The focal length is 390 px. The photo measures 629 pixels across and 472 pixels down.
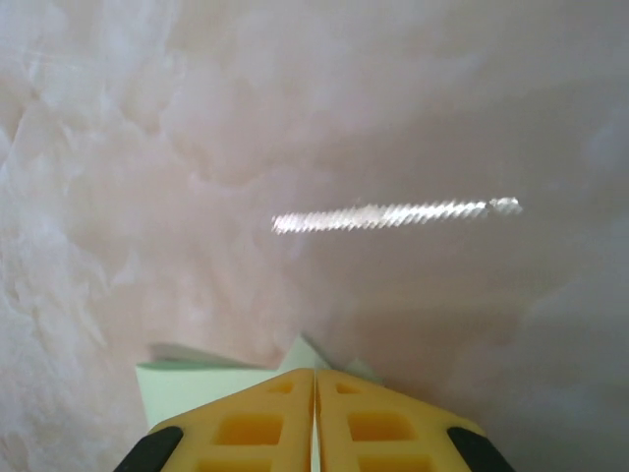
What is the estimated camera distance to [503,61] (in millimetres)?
63

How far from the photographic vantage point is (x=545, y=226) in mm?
64

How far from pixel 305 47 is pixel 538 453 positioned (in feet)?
0.302

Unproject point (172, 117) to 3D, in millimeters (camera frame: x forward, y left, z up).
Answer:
(105, 39, 33)

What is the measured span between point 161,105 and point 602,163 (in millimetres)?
102

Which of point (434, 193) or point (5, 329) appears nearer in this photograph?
point (434, 193)

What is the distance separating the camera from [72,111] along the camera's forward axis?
0.422ft

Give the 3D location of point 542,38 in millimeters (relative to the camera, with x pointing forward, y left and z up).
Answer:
(60, -36, 32)

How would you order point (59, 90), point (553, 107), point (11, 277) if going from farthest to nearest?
point (11, 277) → point (59, 90) → point (553, 107)

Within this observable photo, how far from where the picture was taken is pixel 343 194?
0.270ft

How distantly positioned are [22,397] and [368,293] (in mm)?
213

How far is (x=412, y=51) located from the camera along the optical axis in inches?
2.76

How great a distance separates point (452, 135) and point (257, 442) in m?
0.066

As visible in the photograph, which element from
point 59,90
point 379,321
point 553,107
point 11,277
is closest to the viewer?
point 553,107

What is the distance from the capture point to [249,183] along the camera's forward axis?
95mm

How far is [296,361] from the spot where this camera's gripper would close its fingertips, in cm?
0.8

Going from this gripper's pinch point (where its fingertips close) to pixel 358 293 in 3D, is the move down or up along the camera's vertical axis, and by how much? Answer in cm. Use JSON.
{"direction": "up", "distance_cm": 2.4}

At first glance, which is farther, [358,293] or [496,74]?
[358,293]

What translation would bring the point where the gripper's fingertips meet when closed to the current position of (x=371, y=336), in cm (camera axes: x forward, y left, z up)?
(-0.8, -1.2, 1.4)

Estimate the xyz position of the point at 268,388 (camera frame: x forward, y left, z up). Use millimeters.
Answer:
(78, 9, -30)

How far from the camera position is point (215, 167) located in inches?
3.92

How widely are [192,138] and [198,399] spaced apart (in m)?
0.080

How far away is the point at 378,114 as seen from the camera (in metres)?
0.075

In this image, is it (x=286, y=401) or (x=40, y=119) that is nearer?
(x=286, y=401)

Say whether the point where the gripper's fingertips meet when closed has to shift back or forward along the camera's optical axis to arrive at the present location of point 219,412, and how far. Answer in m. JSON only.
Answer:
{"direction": "back", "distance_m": 0.025}

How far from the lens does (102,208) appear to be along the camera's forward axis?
130mm
